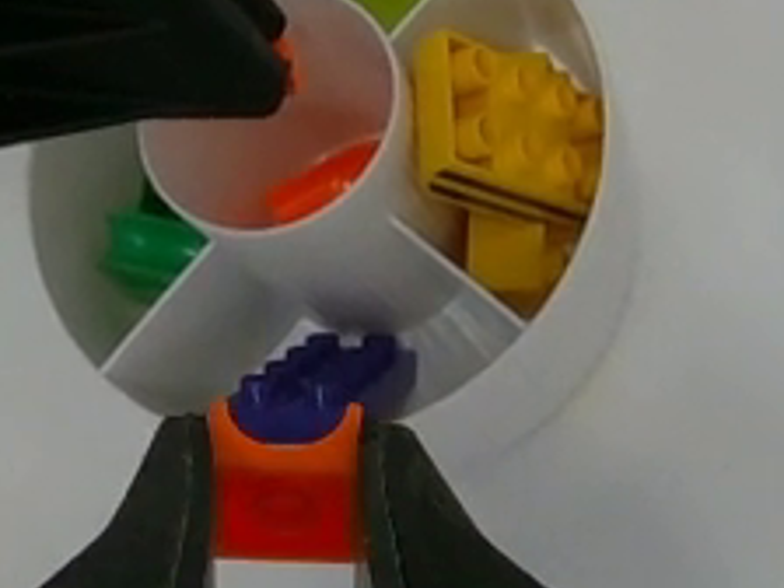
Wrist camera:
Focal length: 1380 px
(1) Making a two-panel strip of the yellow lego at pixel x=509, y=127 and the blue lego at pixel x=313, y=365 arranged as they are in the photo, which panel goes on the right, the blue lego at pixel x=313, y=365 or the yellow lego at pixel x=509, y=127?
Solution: The yellow lego
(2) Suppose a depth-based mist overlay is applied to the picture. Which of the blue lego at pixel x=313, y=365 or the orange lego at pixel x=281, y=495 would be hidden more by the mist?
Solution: The blue lego
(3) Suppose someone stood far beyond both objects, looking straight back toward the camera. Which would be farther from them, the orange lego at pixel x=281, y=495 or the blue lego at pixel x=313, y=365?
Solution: The orange lego
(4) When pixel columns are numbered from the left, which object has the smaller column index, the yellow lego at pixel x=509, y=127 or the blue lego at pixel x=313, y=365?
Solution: The blue lego
